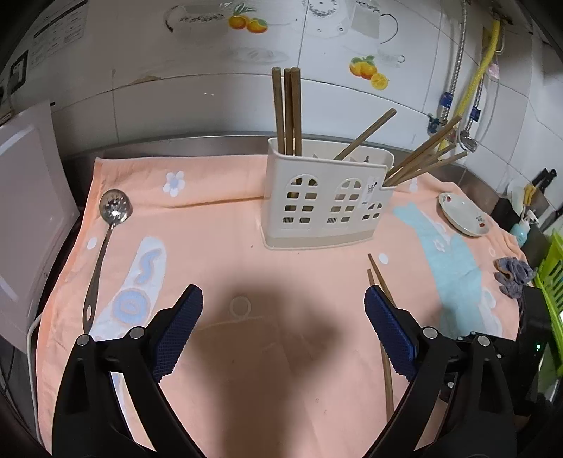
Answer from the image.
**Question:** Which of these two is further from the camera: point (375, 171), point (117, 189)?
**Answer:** point (117, 189)

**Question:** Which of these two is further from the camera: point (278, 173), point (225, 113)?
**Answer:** point (225, 113)

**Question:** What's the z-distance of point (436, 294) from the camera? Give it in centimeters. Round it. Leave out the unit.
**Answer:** 27

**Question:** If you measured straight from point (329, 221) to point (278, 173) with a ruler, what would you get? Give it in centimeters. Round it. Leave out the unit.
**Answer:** 10

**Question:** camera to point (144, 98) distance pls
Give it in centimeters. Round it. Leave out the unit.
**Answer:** 26

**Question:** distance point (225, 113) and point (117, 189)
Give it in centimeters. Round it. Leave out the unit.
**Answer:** 23

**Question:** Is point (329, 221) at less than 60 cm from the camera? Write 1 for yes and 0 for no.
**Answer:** 1

